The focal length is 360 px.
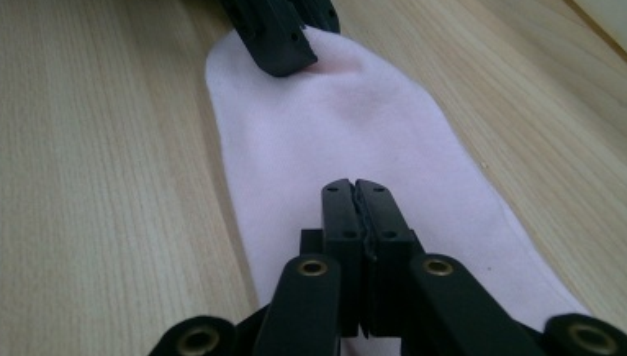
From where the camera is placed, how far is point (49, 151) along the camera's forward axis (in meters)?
0.13

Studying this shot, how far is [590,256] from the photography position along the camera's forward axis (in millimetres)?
112

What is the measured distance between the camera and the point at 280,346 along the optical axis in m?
0.05

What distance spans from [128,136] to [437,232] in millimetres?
112

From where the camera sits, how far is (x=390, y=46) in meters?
0.16

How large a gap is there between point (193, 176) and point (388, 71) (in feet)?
0.25

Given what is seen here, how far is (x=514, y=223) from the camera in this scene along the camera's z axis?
0.366 ft

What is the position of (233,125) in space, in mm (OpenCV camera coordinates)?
(-27, -18, 122)

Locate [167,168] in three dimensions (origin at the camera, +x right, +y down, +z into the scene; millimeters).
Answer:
(-51, -3, 125)

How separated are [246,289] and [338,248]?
47mm

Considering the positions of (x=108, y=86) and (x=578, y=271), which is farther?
(x=108, y=86)

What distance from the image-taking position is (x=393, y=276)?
68mm

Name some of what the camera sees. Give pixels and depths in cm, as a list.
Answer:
- sock [336,128]: 11.8 cm

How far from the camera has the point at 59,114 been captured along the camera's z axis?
0.14 meters

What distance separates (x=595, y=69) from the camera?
156mm

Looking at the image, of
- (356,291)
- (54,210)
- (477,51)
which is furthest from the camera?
(477,51)

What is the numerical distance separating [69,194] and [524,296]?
142 millimetres

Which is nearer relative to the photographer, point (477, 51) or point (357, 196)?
point (357, 196)
